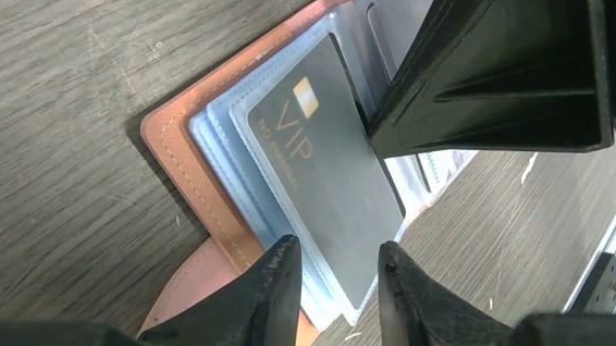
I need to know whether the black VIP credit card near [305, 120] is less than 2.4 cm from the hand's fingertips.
no
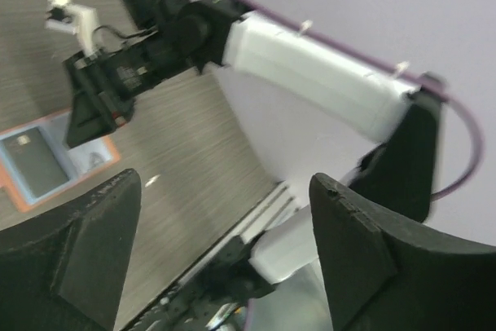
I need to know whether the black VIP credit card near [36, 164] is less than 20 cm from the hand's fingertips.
no
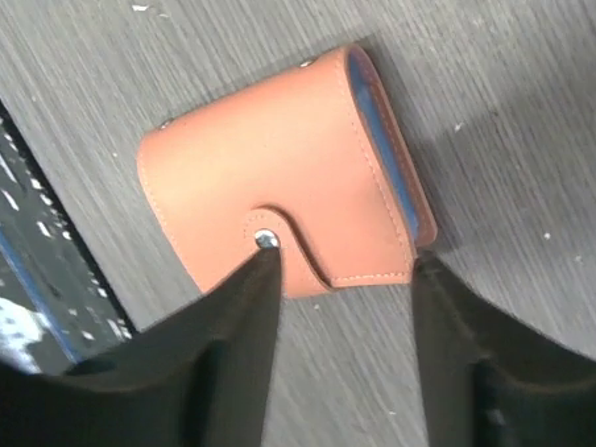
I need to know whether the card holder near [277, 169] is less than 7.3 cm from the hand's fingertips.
yes
